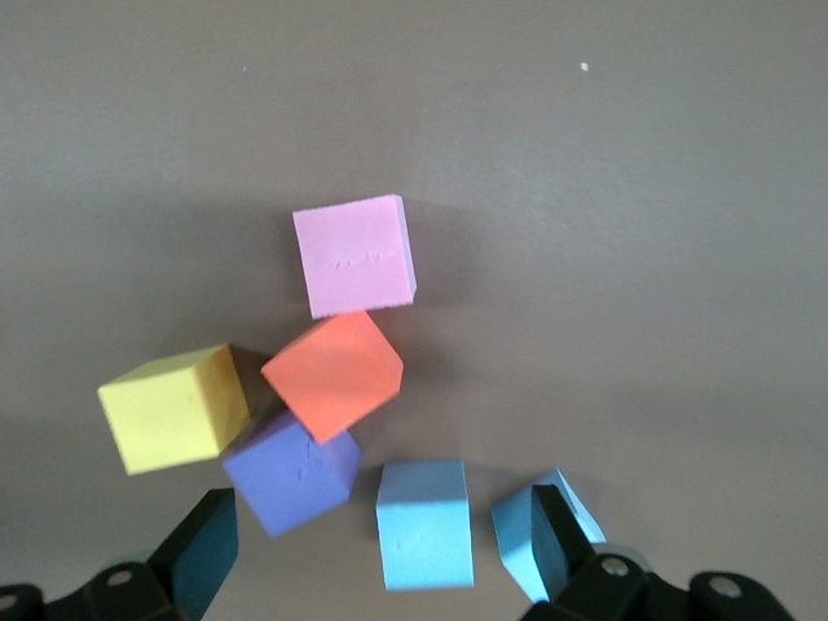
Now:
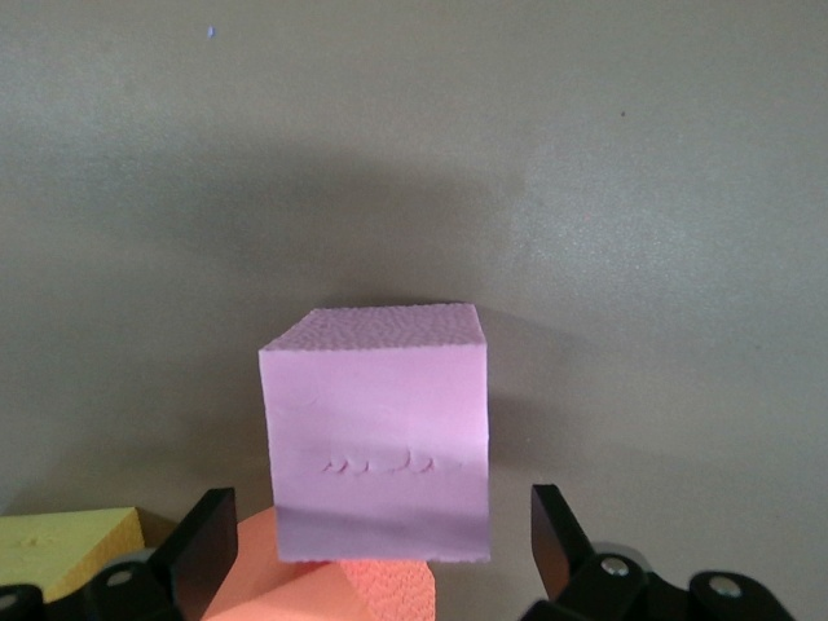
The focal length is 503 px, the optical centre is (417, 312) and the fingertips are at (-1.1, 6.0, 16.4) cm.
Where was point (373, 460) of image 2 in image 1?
[351, 259]
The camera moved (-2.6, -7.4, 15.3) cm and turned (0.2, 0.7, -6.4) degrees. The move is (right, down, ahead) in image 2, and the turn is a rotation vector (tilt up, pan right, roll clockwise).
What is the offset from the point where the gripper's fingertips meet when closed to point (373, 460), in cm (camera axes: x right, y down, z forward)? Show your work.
Same point in image 1: (351, 259)
Lens distortion: small
With the camera's turn undone = (351, 259) rotated by (-0.2, -0.7, 6.4) degrees = (351, 253)
Shift in y = 253 - 460 = -207 px
Pixels from centre = 253 - 312 = -59 px
Depth = (focal length * move down - pixels from centre * move ahead) / shift = (503 * (-7.4) - (-59) * 15.3) / (-207) = (-3722.2 - (-902.7)) / (-207) = -2819.5 / (-207) = 13.6 cm
Right of the camera = (x - centre x) * depth / focal length = (373 - 417) * 13.6 / 503 = -1.2 cm
Down from the camera = (y - centre y) * depth / focal length = (460 - 312) * 13.6 / 503 = 4.0 cm
From the fingertips = (right, down, depth) - fingertips = (-1.2, 4.0, 13.6) - (-1.1, 6.0, 16.4) = (-0.1, -2.0, -2.8) cm
Would the fingertips close on that exact spot? no
